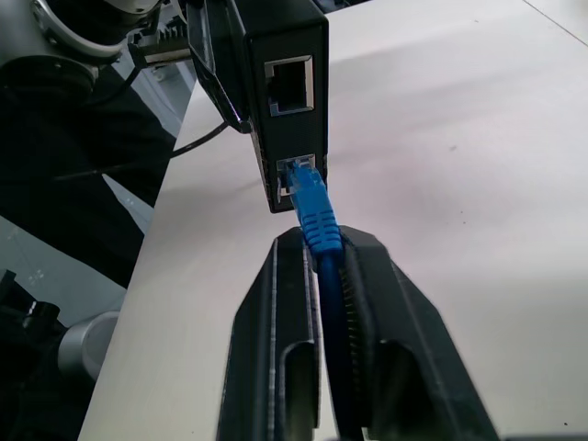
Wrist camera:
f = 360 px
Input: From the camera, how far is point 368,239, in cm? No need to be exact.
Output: ~8 centimetres.
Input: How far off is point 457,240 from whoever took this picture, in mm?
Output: ~208 millimetres.
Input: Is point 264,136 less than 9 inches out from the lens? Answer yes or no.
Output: Yes.
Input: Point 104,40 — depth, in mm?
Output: ~238 millimetres.
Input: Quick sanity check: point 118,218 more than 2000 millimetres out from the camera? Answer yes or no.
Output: No.
